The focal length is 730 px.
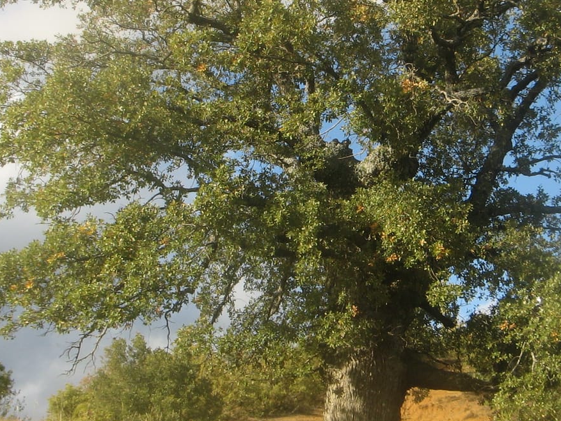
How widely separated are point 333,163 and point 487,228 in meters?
3.00

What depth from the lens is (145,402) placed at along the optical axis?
2657cm

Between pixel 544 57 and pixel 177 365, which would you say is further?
pixel 177 365

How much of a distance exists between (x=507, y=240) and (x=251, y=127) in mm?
4445

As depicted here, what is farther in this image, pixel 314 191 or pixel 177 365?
pixel 177 365

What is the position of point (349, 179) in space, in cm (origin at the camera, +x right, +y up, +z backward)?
(127, 57, -1334)

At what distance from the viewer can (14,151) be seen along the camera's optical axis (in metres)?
12.1

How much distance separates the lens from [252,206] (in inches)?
455

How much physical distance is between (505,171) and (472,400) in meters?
18.3

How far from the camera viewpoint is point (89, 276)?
11.7m

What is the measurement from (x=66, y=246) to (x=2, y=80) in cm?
315

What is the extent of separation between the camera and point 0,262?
12086 mm

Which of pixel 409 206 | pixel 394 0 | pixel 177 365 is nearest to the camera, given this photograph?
pixel 409 206

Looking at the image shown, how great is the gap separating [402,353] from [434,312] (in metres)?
1.13

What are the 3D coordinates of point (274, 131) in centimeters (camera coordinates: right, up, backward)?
(-7, 129, -1199)

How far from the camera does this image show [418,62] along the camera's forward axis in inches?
522

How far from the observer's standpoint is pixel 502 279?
36.3ft

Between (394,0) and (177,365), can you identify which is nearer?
(394,0)

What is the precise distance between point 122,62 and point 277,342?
16.9 ft

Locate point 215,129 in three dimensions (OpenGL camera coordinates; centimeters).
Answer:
(-99, 129, -1179)

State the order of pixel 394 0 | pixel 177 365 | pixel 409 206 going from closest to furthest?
pixel 409 206 < pixel 394 0 < pixel 177 365

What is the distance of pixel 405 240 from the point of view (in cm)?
1041

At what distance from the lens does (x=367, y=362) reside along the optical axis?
13.4 m
